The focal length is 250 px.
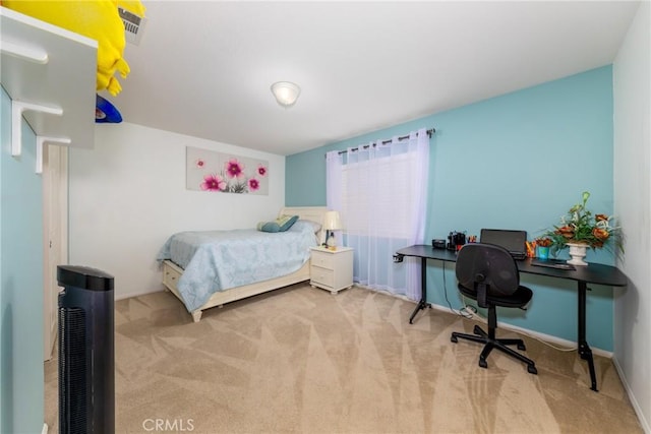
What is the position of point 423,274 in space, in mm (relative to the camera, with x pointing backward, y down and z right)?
(-2750, 646, 1093)

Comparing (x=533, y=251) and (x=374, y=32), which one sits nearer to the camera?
(x=374, y=32)

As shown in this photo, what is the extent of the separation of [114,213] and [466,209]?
415 cm

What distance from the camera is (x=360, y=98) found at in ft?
8.16

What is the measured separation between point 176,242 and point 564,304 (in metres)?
4.07

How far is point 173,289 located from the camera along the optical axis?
3027 millimetres

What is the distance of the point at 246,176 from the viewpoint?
169 inches

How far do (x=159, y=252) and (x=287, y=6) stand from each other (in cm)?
331

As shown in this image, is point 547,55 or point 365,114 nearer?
point 547,55

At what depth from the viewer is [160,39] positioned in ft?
5.41

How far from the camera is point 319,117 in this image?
296 cm

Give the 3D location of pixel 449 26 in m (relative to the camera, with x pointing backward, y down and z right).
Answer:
(-1.54, -1.19, 0.77)

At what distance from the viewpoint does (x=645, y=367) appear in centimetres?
133

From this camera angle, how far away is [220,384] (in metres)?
1.60

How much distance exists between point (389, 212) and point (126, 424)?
9.61 ft

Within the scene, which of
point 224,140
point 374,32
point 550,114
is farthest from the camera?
point 224,140

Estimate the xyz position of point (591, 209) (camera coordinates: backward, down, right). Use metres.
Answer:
(-1.99, -0.06, 2.15)

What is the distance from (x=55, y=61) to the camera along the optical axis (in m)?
0.56

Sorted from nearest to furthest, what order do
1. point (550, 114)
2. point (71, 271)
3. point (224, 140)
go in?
point (71, 271) < point (550, 114) < point (224, 140)

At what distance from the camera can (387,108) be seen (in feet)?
8.92

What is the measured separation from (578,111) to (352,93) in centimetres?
189

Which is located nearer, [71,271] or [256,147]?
[71,271]

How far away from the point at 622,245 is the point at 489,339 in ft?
3.69
